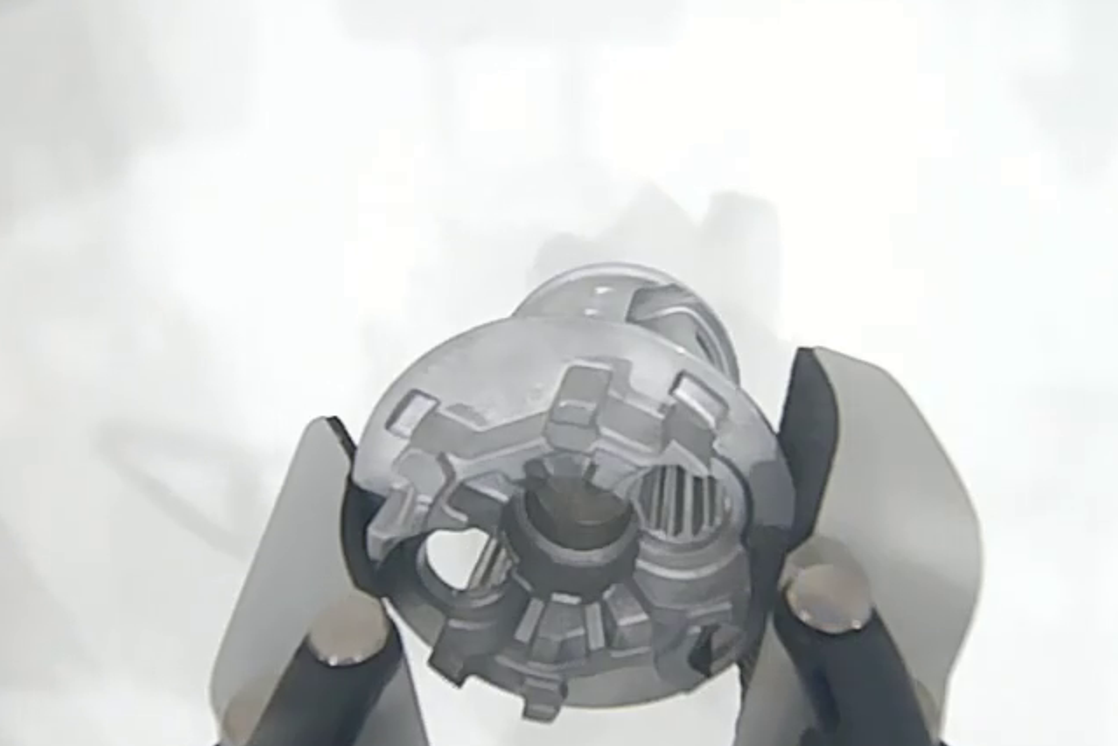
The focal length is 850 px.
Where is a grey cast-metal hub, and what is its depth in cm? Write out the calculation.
Position in the image: (594, 435)
Endpoints: (487, 323), (672, 694)
Apparent size = √((672 - 487)² + (694 - 323)²) = 415 px
Physical size ≈ 5.2 cm
Depth = focal length · physical size / apparent size = 850 · 5.2 / 415 = 10.7 cm
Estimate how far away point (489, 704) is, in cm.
23.2
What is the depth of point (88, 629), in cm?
23.7
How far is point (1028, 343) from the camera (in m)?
0.179
